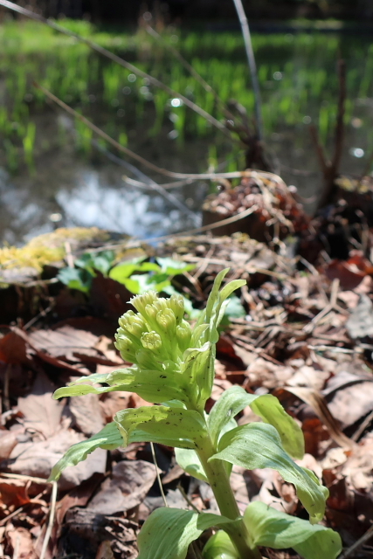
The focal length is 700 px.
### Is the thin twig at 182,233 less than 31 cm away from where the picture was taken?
no

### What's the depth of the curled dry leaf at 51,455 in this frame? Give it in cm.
Close to 45 cm.

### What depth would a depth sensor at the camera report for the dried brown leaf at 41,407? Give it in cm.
Somewhere near 49 cm.

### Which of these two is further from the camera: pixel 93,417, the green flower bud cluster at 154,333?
Pixel 93,417 is further away.

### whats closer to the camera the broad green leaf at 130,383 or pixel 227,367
That's the broad green leaf at 130,383.

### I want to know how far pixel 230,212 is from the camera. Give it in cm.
Pixel 230,212 sits about 77 cm away.

